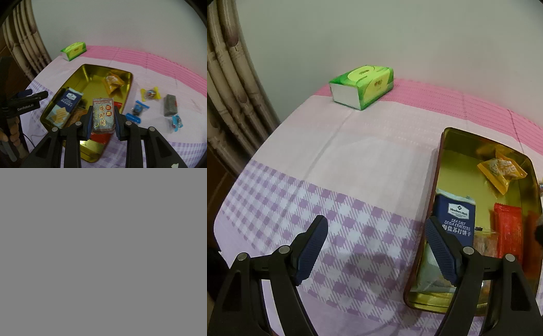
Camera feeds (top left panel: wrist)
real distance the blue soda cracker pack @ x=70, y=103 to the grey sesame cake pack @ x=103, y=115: 12.5 cm
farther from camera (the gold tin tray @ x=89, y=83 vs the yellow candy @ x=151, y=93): The gold tin tray
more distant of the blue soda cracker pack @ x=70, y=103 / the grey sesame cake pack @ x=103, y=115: The blue soda cracker pack
